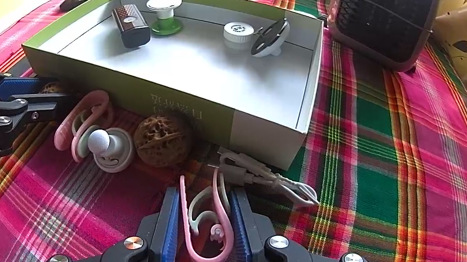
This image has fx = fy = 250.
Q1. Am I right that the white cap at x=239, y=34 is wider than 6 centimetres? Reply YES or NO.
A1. NO.

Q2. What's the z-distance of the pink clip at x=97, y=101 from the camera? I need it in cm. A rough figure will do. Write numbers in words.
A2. Fifteen centimetres.

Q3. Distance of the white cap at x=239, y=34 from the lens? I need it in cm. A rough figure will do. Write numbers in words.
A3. Twenty centimetres.

